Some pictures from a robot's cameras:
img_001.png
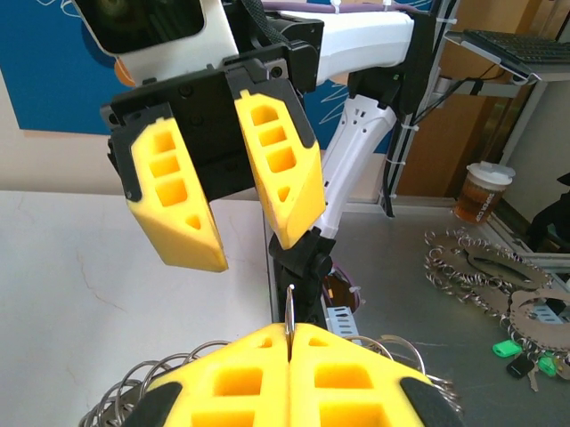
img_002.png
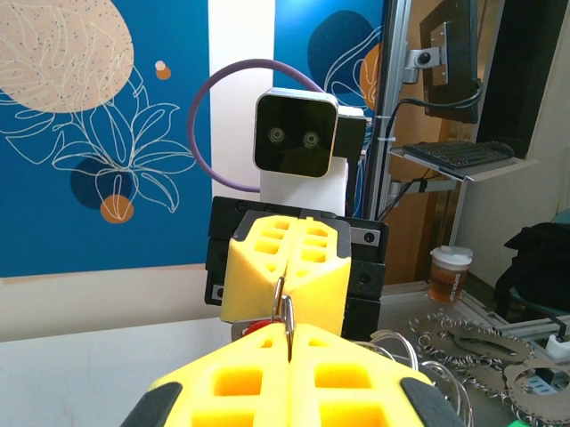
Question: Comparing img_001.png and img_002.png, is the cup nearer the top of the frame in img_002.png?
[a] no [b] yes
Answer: a

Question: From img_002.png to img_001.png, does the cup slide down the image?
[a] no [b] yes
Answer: a

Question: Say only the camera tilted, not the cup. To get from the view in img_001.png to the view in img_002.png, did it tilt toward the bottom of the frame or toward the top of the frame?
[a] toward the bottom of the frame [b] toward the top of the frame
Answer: b

